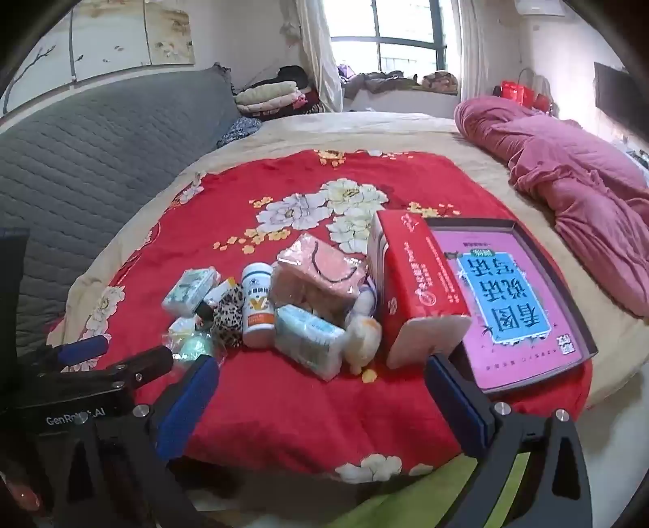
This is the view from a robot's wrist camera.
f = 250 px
Measure the width of the white supplement bottle from the image. [centimetres]
=> My estimate is 3.5 centimeters.
Need the farther of the red tissue pack and the white supplement bottle from the camera.
=> That would be the white supplement bottle.
